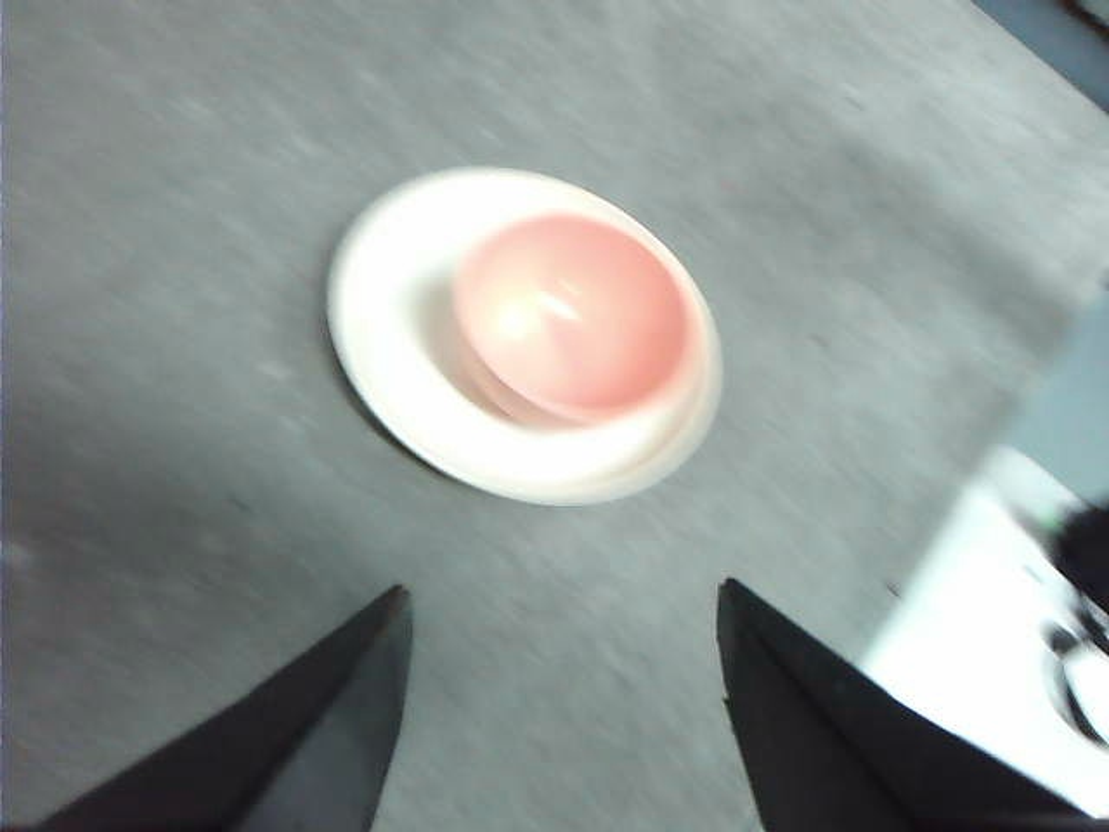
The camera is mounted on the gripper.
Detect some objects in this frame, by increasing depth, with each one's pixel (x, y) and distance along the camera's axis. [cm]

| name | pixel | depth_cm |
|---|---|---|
| white plate | [394, 333] | 39.3 |
| pink bowl | [572, 318] | 43.3 |

